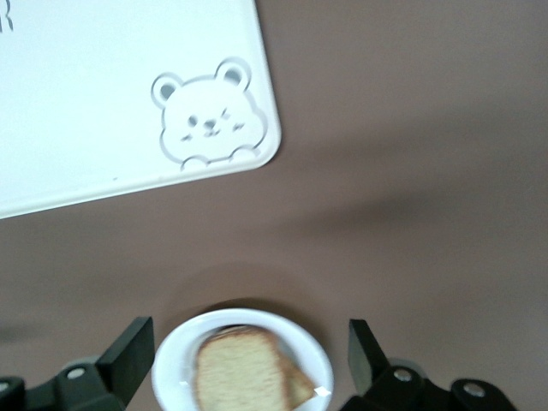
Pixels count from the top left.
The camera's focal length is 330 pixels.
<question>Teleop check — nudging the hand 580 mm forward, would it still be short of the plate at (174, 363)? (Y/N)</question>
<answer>N</answer>
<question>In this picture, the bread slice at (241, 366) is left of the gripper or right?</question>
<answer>left</answer>
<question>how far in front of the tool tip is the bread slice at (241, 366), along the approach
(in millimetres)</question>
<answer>~207 mm</answer>
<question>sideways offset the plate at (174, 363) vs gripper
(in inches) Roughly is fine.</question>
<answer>5 in left</answer>
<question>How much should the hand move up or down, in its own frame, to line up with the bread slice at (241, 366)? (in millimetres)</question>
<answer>152 mm down</answer>
